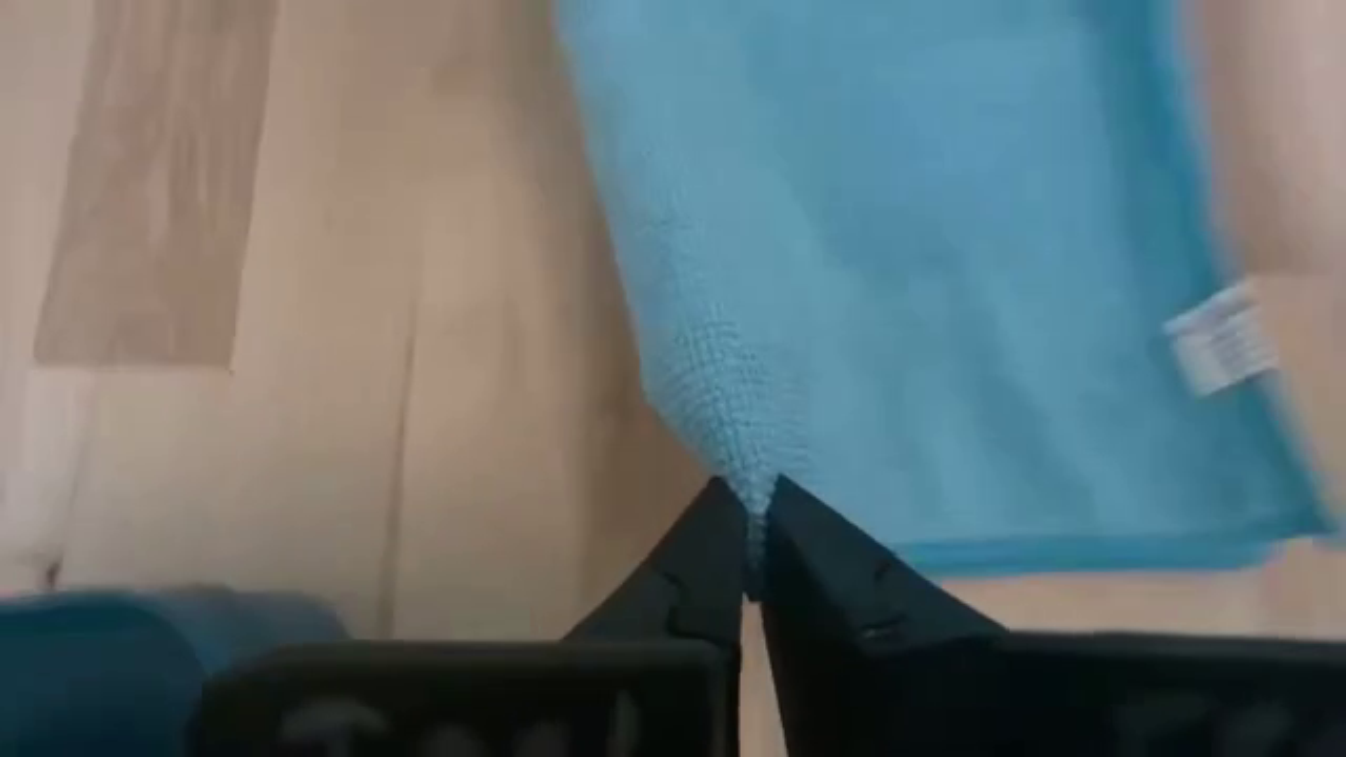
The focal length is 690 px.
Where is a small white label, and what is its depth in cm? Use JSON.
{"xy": [1218, 335], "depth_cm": 18.7}
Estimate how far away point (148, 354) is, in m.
0.165
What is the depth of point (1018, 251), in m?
0.187
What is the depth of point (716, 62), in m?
0.183
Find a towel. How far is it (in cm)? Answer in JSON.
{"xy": [924, 274], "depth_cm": 18.4}
